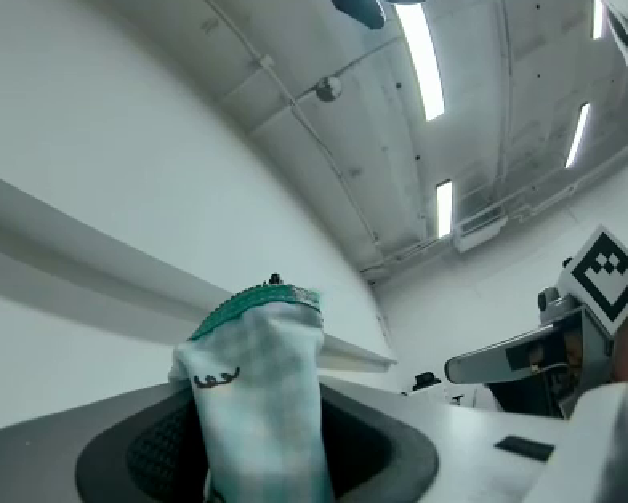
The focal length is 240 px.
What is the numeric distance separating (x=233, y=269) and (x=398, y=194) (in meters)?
3.208

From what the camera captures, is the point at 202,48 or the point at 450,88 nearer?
the point at 202,48

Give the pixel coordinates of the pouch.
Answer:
(258,444)

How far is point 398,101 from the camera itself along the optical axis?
2236mm

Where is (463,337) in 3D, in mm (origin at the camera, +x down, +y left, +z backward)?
(1520, -2811, -4200)

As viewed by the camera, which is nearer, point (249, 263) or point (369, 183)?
point (249, 263)

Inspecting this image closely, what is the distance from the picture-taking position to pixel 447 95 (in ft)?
8.323

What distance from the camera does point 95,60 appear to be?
524 mm

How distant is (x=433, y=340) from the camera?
4.398 m

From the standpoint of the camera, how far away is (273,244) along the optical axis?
4.021ft

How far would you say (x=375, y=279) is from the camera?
5192 mm

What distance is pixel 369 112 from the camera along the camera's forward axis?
238.6 cm

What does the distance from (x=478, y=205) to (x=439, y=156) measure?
1.794m

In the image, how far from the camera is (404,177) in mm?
3264

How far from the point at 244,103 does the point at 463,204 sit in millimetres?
4168

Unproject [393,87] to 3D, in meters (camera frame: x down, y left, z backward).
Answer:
(-1.533, -0.807, -2.098)

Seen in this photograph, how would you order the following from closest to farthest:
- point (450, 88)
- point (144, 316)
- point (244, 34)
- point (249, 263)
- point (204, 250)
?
point (144, 316) < point (204, 250) < point (249, 263) < point (244, 34) < point (450, 88)

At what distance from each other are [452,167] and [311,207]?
2327 mm
